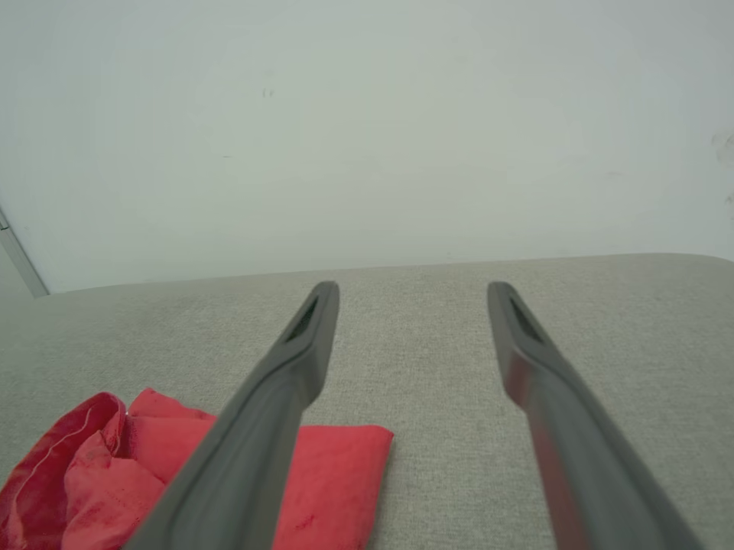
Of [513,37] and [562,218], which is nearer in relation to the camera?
[513,37]

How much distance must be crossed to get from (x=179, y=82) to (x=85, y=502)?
0.643 m

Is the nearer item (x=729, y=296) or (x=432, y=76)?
(x=729, y=296)

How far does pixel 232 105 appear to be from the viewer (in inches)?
25.28

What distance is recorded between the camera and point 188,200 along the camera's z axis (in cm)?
74.3

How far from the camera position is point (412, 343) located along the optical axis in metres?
0.338

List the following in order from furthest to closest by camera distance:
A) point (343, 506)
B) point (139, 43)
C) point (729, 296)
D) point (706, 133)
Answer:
point (139, 43)
point (706, 133)
point (729, 296)
point (343, 506)

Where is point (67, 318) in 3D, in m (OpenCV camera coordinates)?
(-0.398, 0.058, 0.533)

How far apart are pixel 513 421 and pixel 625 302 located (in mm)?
199

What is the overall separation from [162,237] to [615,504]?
2.866 feet

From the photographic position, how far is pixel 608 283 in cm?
38.6

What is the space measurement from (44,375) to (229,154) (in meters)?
0.430

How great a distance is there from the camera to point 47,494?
0.222 meters

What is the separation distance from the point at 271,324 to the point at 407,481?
0.776 feet

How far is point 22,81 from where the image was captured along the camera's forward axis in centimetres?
70.6

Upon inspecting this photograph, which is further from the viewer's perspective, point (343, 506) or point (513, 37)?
point (513, 37)

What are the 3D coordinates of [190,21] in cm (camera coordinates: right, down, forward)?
(-27.4, -39.7, 60.0)

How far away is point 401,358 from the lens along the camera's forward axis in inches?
12.70

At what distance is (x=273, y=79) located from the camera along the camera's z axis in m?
0.609

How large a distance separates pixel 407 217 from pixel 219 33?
0.411m

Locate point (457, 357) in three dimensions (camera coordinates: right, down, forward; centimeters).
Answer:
(7.6, 6.9, 31.1)

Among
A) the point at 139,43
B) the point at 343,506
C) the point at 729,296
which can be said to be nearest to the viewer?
the point at 343,506

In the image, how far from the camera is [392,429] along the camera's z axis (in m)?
0.260
